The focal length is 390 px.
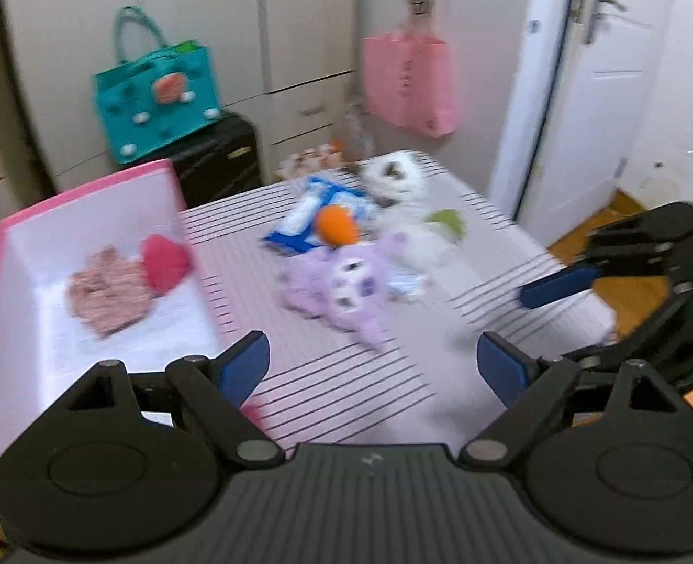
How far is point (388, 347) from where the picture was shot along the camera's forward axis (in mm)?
334

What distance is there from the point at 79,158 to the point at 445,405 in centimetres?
101.6

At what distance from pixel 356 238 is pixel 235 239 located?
0.454 feet

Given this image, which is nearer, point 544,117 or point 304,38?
point 544,117

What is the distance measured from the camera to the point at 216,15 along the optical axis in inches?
32.11

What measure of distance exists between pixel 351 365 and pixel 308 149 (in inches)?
45.15

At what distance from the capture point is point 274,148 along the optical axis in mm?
1231

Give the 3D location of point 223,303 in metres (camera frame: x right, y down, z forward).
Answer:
(-0.118, 0.022, 0.363)

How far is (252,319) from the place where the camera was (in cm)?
35.1

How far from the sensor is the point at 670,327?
0.131m

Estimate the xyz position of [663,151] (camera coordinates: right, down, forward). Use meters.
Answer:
(1.329, -0.515, 1.168)

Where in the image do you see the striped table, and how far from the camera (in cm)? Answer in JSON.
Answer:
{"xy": [366, 384], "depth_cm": 30.8}

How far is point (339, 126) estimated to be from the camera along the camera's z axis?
1.303 meters

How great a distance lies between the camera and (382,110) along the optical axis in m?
1.071

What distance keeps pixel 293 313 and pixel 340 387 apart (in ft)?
0.284

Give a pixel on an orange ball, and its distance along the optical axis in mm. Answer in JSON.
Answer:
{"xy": [337, 225], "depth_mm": 382}

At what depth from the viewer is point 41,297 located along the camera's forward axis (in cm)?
33.7

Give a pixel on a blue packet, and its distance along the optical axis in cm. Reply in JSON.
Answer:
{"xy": [309, 214], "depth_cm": 42.6}

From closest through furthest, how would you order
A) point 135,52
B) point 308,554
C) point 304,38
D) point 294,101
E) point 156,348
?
point 308,554, point 156,348, point 135,52, point 304,38, point 294,101

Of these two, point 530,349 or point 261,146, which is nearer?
point 530,349

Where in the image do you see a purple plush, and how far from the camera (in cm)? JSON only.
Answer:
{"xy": [340, 284], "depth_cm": 33.3}

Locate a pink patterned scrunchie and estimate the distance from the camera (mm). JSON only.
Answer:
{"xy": [104, 292], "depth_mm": 323}
